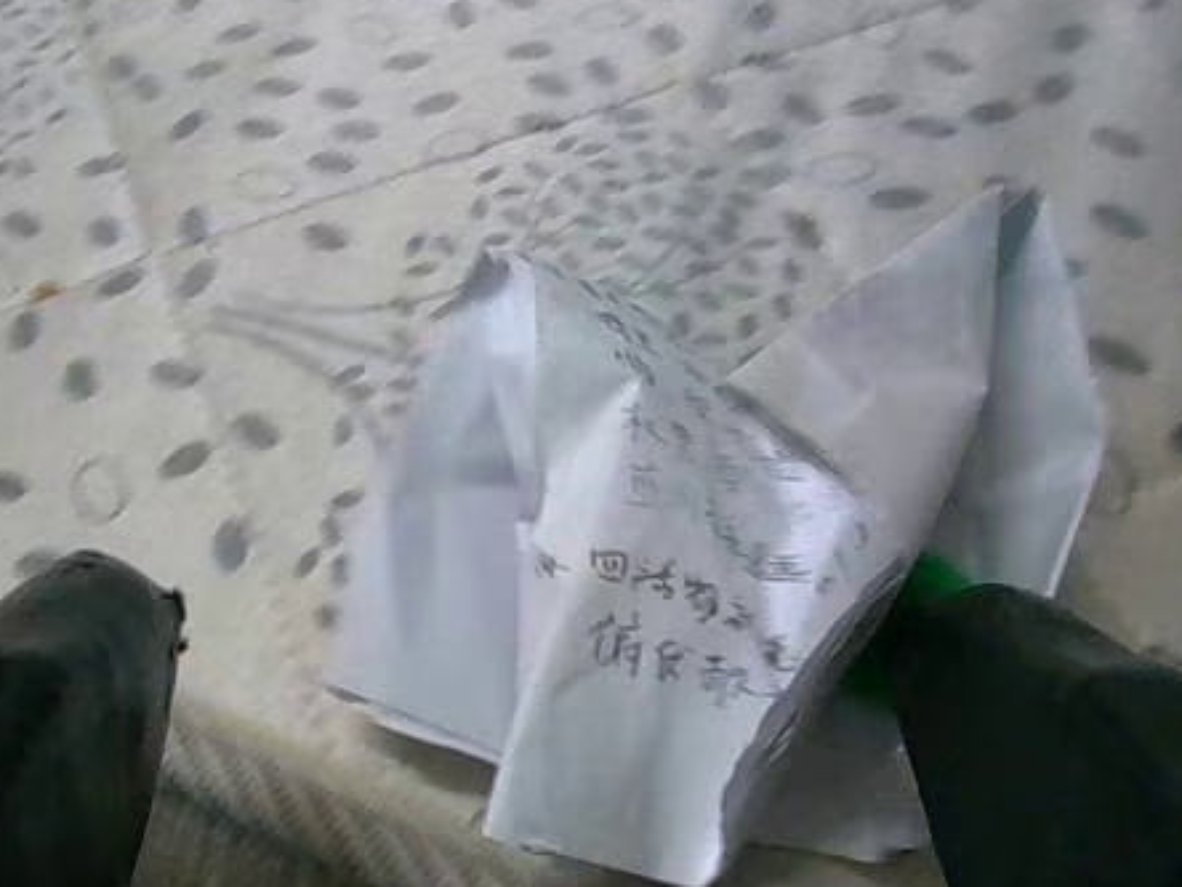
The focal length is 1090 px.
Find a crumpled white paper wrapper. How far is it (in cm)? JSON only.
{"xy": [717, 608], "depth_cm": 10.4}
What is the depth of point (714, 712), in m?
0.105
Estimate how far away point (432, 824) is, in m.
0.130
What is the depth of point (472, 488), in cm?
12.9
